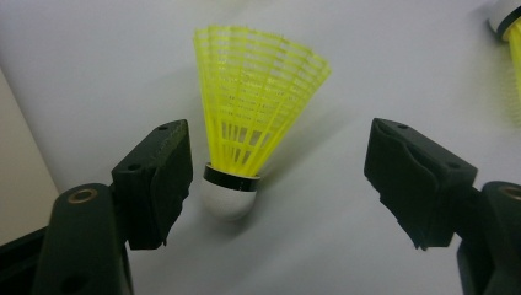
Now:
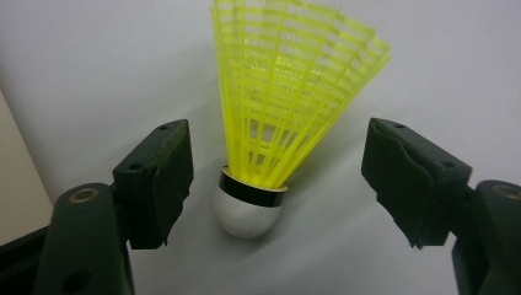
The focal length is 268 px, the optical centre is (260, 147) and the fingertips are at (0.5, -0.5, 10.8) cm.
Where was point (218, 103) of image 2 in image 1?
[200, 113]
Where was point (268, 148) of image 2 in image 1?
[242, 143]
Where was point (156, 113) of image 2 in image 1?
[149, 123]
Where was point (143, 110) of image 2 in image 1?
[137, 121]
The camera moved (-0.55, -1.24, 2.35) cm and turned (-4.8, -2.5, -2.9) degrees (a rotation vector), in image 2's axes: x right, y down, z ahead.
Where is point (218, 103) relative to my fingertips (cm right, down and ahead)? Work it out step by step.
In image 1: (200, 113)
Lens distortion: small, but there's too little parallax to triangulate reliably
Depth by eye ≈ 12.8 cm
Right of the camera = (x − centre x) × depth / focal length = (218 − 260) × 12.8 / 268 = -2.0 cm
Down from the camera = (y − centre y) × depth / focal length = (103 − 147) × 12.8 / 268 = -2.1 cm
Offset = (right, down, depth) − fingertips = (-2.0, -2.1, 12.8) − (0.5, -0.5, 10.8) = (-2.5, -1.6, 2.0) cm
Would the fingertips close on that exact spot? no
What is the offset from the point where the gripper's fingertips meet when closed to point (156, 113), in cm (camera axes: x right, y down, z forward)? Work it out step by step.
In image 1: (149, 123)
Lens distortion: small
With the camera's turn undone = (149, 123) rotated by (4.8, 2.5, 2.9) degrees = (163, 95)
Parallax in y = 95 − 113 = -18 px
Pixels from centre = 95 − 147 = -52 px
Depth = (focal length × move down − pixels from centre × move ahead) / parallax = (268 × (-1.24) − (-52) × 2.35) / (-18) = (-332.32 − (-122.2)) / (-18) = -210.12 / (-18) = 11.7 cm
Right of the camera = (x − centre x) × depth / focal length = (156 − 260) × 11.7 / 268 = -4.5 cm
Down from the camera = (y − centre y) × depth / focal length = (113 − 147) × 11.7 / 268 = -1.5 cm
Offset = (right, down, depth) − fingertips = (-4.5, -1.5, 11.7) − (0.5, -0.5, 10.8) = (-5.0, -1.0, 0.9) cm
Would the fingertips close on that exact spot? no
